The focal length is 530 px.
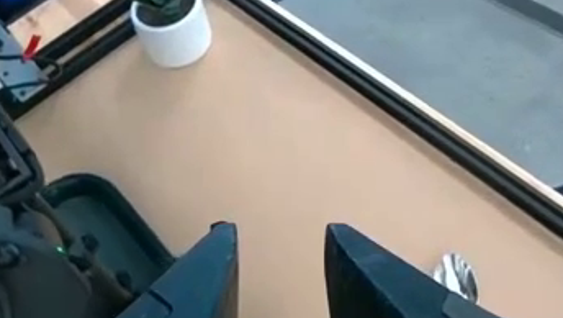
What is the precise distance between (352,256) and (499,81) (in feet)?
5.852

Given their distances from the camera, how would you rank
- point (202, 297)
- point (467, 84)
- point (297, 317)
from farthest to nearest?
point (467, 84) > point (297, 317) > point (202, 297)

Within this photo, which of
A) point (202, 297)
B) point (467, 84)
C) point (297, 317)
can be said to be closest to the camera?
point (202, 297)

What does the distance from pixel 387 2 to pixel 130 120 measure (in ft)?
4.923

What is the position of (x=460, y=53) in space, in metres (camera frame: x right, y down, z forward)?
(0.593, -0.352, 1.803)

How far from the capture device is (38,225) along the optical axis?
0.284 m

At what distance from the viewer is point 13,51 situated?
2.337 feet

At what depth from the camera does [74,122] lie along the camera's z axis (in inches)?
28.25

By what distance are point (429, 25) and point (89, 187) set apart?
1.552m

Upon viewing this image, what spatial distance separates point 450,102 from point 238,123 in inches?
46.59

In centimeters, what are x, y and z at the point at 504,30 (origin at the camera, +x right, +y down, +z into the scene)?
(74.8, -43.2, 183.0)

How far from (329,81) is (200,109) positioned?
0.570ft

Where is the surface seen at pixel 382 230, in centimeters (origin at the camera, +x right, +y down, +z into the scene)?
(10.5, 7.5, 56.4)

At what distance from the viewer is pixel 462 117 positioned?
5.442ft

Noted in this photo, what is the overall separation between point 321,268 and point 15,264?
345 millimetres

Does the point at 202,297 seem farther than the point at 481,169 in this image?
No

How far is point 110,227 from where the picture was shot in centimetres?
60.8

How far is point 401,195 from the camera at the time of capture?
1.921 ft

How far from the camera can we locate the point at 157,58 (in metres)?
0.719

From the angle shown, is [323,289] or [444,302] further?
[323,289]

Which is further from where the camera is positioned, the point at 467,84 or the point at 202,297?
the point at 467,84

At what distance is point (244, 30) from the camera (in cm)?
77.0

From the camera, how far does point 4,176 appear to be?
286 mm
